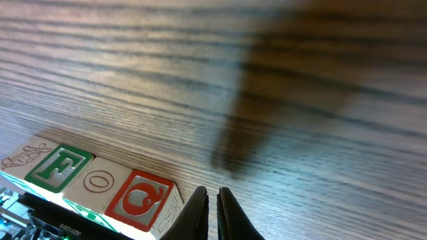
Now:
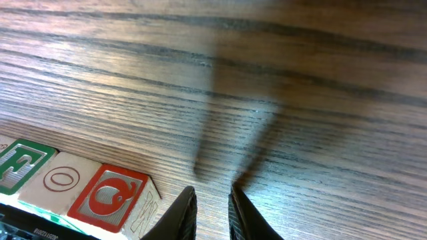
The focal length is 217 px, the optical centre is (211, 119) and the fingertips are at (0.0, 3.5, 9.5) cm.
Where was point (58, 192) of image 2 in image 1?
[96, 193]
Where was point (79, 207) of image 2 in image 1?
[114, 207]
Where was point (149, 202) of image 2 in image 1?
[174, 206]
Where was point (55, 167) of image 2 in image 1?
[92, 171]
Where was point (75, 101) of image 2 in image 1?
[112, 115]
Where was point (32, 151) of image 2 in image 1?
[73, 155]
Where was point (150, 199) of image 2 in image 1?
[174, 203]
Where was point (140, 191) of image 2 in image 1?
[166, 195]
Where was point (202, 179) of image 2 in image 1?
[217, 186]
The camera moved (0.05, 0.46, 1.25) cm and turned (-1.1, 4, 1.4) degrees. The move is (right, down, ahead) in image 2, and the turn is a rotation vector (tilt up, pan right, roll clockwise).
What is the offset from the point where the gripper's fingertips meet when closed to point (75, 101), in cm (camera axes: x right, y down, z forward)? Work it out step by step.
Match in image 1: (112, 115)
Lens distortion: small
Without the rotation = (112, 115) rotated by (1.1, -4, -1.4) degrees = (93, 113)
Shift in x = 93 - 75 = 18 px
Pixels from centre = 93 - 211 = -118 px
Depth = (focal length × move right - pixels from centre × move ahead) / shift = (217 × 0.05 - (-118) × 1.25) / 18 = (10.85 - (-147.5)) / 18 = 158.35 / 18 = 8.8 cm
Right of the camera = (x - centre x) × depth / focal length = (75 - 211) × 8.8 / 217 = -5.5 cm
Down from the camera = (y - centre y) × depth / focal length = (101 - 119) × 8.8 / 217 = -0.7 cm
From the fingertips = (right, down, depth) - fingertips = (-5.5, -0.7, 8.8) - (0.0, 3.5, 9.5) = (-5.5, -4.2, -0.7) cm
Would the fingertips close on that exact spot? no
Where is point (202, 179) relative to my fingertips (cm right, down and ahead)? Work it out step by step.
Match in image 1: (217, 186)
Lens distortion: small
Without the rotation = (217, 186) rotated by (1.1, -4, -1.4) degrees = (203, 181)
Shift in y = 181 - 179 = 2 px, too small to triangulate
Depth ≈ 9.8 cm
Right of the camera = (x - centre x) × depth / focal length = (202 - 211) × 9.8 / 217 = -0.4 cm
Down from the camera = (y - centre y) × depth / focal length = (179 - 119) × 9.8 / 217 = 2.7 cm
From the fingertips = (right, down, depth) - fingertips = (-0.4, 2.7, 9.8) - (0.0, 3.5, 9.5) = (-0.4, -0.8, 0.3) cm
Would the fingertips close on that exact spot? maybe
